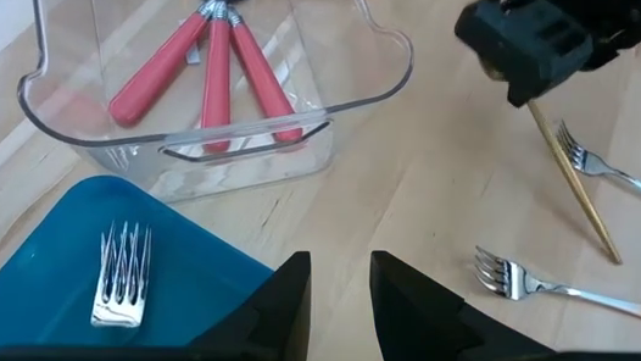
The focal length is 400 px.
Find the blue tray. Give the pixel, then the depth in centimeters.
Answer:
(43, 292), 18.7 centimeters

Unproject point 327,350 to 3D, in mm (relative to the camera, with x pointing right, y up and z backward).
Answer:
(4, -102, -233)

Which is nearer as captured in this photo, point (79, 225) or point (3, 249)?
point (79, 225)

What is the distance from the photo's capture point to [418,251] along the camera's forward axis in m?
0.269

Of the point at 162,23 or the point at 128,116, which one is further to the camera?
the point at 162,23

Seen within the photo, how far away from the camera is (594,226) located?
30.5cm

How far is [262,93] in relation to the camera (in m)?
0.277

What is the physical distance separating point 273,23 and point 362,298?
0.218 metres

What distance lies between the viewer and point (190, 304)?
0.734 feet

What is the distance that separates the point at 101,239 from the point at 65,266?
0.022 metres

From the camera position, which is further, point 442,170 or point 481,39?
point 442,170

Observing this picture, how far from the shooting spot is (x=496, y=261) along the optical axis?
0.911 ft

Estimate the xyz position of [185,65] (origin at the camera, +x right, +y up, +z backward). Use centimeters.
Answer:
(-9.7, 8.3, -28.3)

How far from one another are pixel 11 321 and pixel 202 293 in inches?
3.63

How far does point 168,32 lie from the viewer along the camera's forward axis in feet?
0.959

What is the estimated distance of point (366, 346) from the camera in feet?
0.784

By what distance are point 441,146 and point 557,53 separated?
0.417 feet

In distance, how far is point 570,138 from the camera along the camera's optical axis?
1.085 feet
